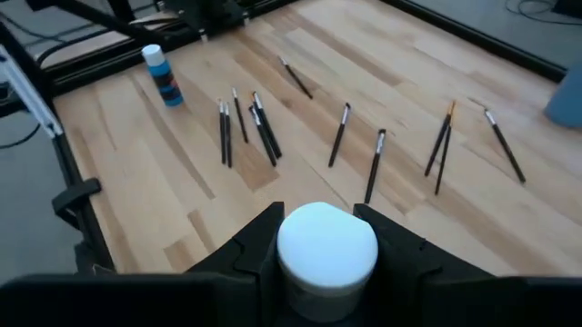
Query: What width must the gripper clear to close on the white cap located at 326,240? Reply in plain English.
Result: The breadth of the white cap located at 326,240 is about 1.0 inches.
